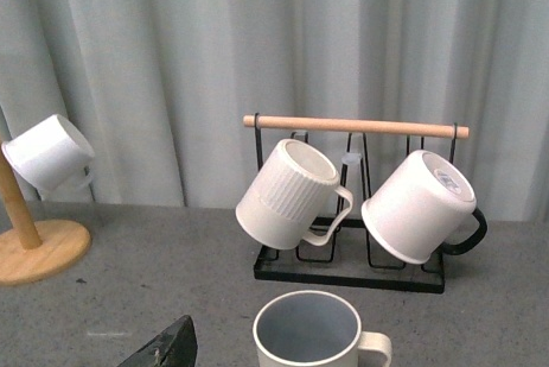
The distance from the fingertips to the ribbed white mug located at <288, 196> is 39cm.
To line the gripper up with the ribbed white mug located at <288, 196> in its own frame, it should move 6cm to the left and 15cm down.
